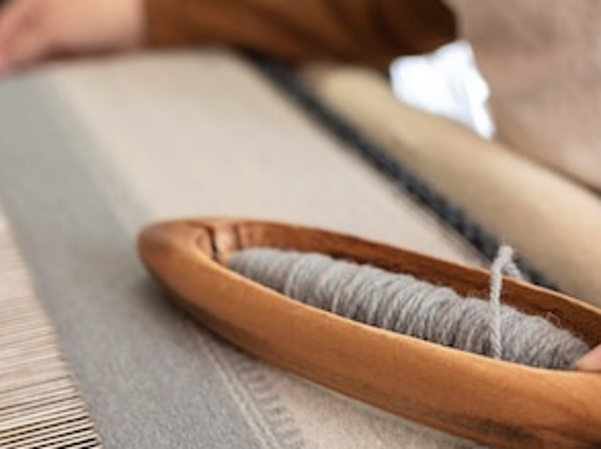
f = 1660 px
Tell me the distance between the grey yarn wound on shuttle at (409,306) and the spot at (454,413).
(A) 0.028 metres (B) 0.015 metres (C) 0.050 metres (D) 0.092 metres
Answer: (C) 0.050 metres
The spot at (454,413): less than 1 metre from camera?
(A) Yes (B) No
Answer: (A) Yes
Along the viewing direction, how far away is the grey yarn wound on shuttle at (409,306)?
(A) 0.268 metres (B) 0.592 metres (C) 0.398 metres (D) 0.181 metres
Answer: (B) 0.592 metres
